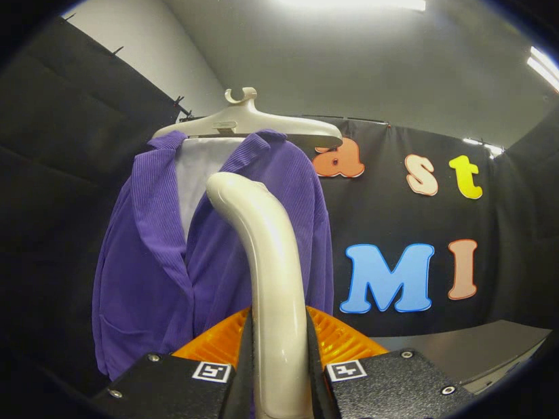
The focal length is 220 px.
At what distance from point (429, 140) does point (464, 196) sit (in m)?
0.381

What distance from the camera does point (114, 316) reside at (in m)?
0.230

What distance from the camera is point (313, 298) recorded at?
23.1 centimetres

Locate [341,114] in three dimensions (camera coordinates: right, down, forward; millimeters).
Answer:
(827, -1460, 2637)

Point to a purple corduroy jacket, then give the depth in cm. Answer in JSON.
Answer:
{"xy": [156, 278], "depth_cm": 23.9}

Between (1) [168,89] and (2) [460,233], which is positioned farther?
(1) [168,89]

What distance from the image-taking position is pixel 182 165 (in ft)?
1.064

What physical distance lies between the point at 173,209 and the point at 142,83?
1.043 meters

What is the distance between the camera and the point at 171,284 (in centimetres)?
23.1

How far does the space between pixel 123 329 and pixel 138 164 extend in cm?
28.7

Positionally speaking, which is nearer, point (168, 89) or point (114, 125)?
point (114, 125)

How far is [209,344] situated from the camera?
8.6cm

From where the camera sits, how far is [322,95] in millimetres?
2330

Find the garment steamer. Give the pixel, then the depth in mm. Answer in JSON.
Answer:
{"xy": [268, 264], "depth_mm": 128}

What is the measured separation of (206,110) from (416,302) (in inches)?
99.72

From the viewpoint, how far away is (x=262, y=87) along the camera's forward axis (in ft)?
7.667

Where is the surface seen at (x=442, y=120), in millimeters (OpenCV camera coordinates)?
(2093, -1322, 2052)

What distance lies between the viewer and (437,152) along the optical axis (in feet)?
2.848

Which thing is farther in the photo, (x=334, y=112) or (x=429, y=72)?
(x=334, y=112)

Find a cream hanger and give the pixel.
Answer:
(247,122)
